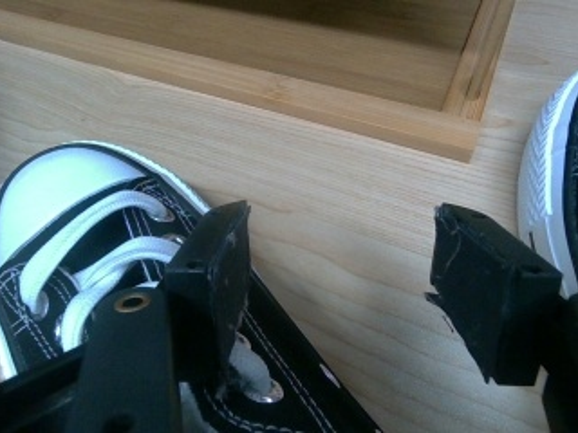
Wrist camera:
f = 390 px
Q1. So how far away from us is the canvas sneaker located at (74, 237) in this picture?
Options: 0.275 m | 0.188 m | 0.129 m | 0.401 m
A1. 0.129 m

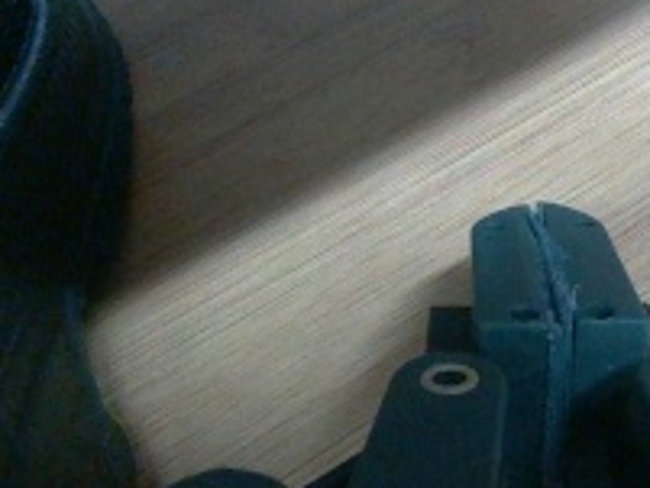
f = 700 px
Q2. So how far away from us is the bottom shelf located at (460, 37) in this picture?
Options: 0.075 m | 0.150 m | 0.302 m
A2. 0.150 m

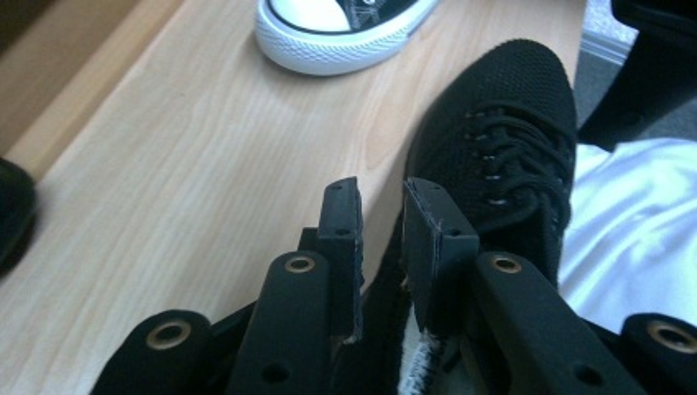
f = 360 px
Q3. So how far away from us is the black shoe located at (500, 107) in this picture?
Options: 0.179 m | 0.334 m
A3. 0.179 m

